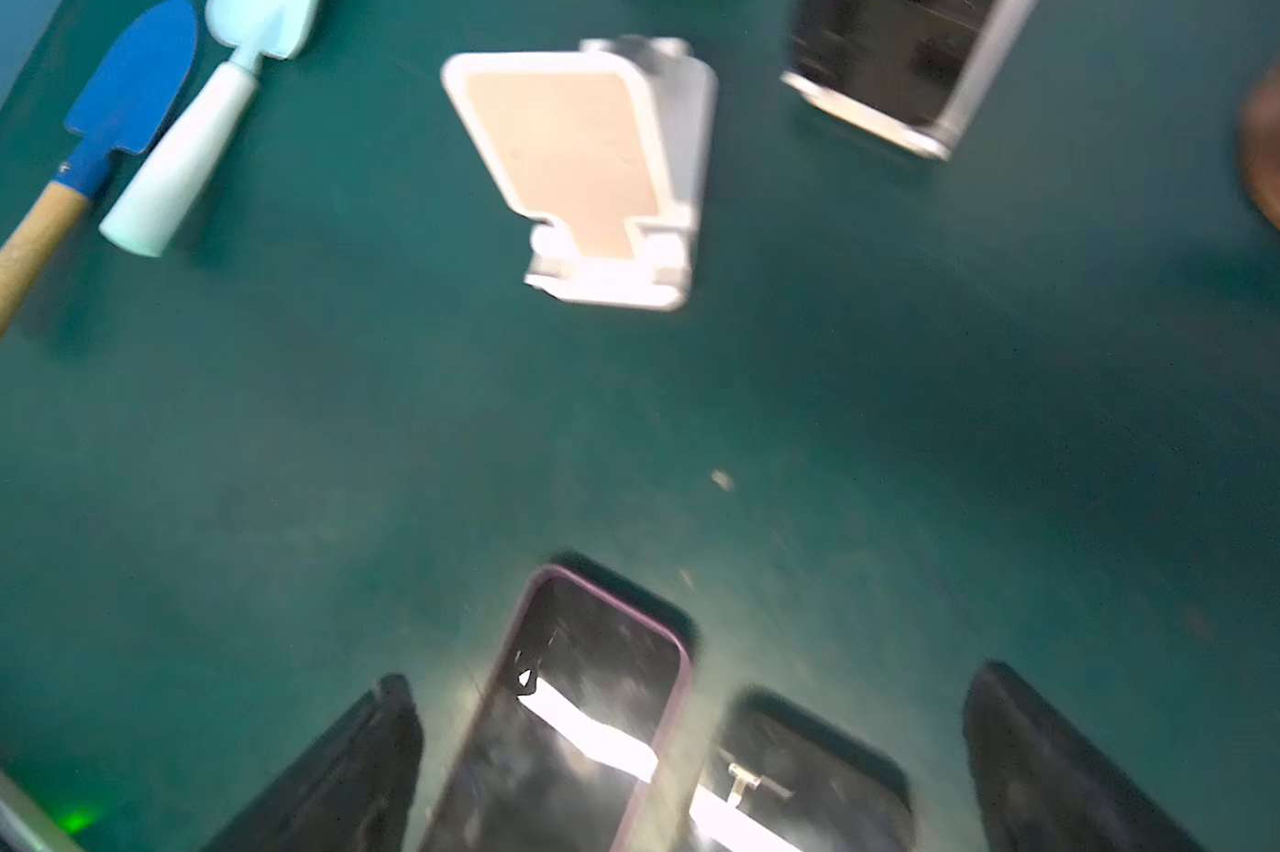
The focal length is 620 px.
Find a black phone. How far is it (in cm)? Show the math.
Location: (556, 764)
Opposite edges: (462, 749), (629, 817)
Size in the image = √((629 - 462)² + (817 - 749)²) = 180 px
Physical size ≈ 7.0 cm
Depth = focal length · physical size / size in the image = 620 · 7.0 / 180 = 24.1 cm
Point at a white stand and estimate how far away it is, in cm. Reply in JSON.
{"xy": [592, 123], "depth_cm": 20.6}
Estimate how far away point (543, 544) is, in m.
0.257
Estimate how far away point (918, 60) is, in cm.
22.7
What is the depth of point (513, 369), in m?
0.276
